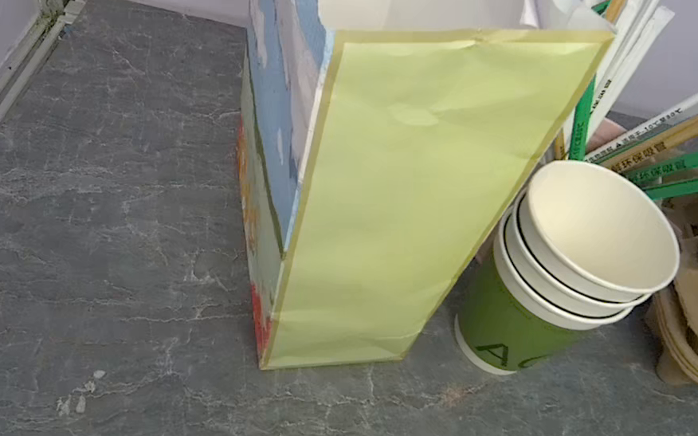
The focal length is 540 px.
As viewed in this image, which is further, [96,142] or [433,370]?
[96,142]

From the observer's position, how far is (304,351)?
371 millimetres

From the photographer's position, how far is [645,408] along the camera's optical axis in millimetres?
448

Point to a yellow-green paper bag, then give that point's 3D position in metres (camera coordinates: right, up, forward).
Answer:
(405, 175), at (0.023, 0.018, 0.246)

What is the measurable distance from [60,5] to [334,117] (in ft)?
1.83

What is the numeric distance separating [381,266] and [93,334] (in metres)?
0.22

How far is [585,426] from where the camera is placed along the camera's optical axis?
42.7 cm

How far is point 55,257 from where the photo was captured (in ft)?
1.28

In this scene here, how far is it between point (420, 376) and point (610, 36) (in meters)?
0.27

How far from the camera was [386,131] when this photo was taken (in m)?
0.22

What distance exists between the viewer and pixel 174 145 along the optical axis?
484 millimetres

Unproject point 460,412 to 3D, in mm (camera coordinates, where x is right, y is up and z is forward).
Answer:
(77, -131, 406)

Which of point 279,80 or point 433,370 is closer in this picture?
point 279,80

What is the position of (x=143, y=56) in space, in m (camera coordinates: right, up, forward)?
(-0.219, 0.160, 0.542)

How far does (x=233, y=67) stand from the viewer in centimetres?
56.7

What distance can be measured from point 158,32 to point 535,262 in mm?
454

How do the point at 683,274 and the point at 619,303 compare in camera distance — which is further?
the point at 683,274

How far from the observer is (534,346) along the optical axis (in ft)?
1.25
